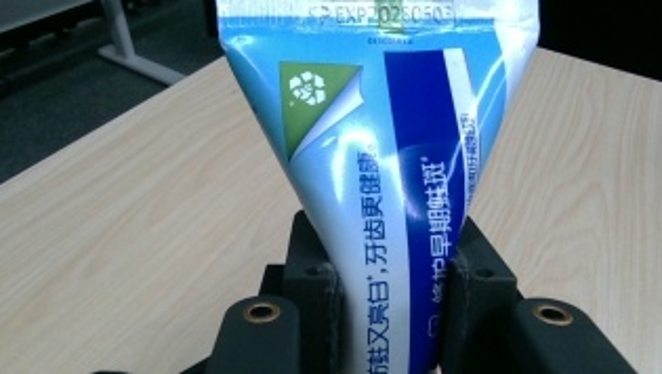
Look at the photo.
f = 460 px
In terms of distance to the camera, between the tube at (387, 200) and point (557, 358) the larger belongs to the tube at (387, 200).
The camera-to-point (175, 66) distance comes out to 190.7 centimetres.
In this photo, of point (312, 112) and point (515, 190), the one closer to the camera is point (312, 112).
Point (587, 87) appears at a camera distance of 46.4 centimetres.
